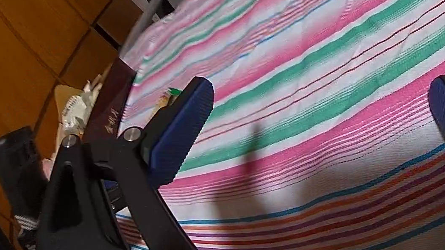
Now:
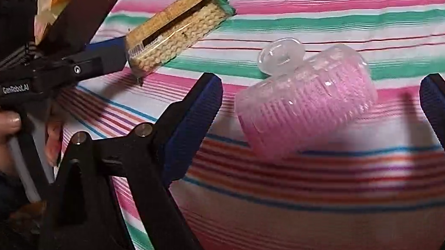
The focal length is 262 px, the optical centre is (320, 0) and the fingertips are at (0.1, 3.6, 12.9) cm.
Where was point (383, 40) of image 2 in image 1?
[307, 86]
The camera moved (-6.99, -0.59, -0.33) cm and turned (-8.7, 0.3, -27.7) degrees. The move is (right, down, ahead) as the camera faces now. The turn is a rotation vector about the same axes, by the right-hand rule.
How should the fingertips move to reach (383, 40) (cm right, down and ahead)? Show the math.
In image 1: (307, 86)
Lens distortion: small
Corrected for the turn = (307, 86) rotated by (8.7, -0.3, 27.7) degrees = (278, 30)
Parallax in x = 278 - 383 = -105 px
Pixels from centre = 278 - 320 = -42 px
Depth = (focal length · move right - pixels from centre · move ahead) / parallax = (262 · (-6.99) - (-42) · (-0.33)) / (-105) = (-1831.38 - 13.86) / (-105) = -1845.24 / (-105) = 17.6 cm
Right of the camera ≈ 4.4 cm
Down from the camera ≈ 2.8 cm
From the fingertips = (right, down, depth) - fingertips = (4.4, 2.8, 17.6) - (0.1, 3.6, 12.9) = (4.3, -0.8, 4.7) cm
Would the fingertips close on that exact spot? no
